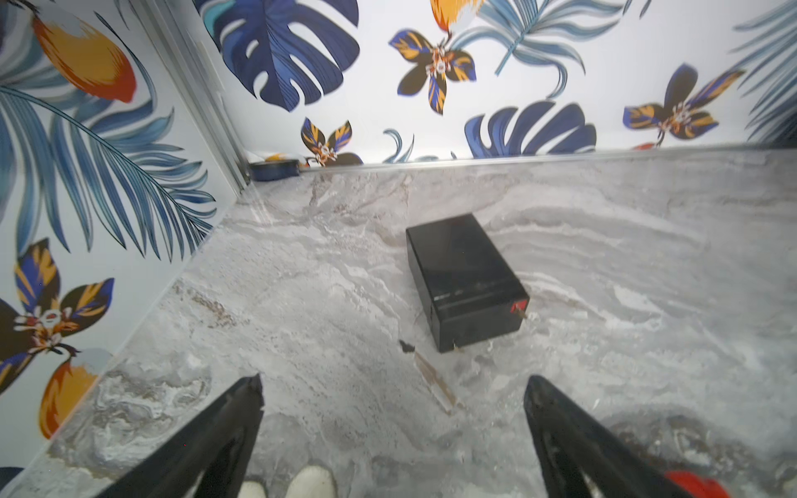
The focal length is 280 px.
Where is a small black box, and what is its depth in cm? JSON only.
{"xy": [474, 296], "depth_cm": 20.7}
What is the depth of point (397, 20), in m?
0.370
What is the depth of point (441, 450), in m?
0.183
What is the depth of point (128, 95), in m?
0.294
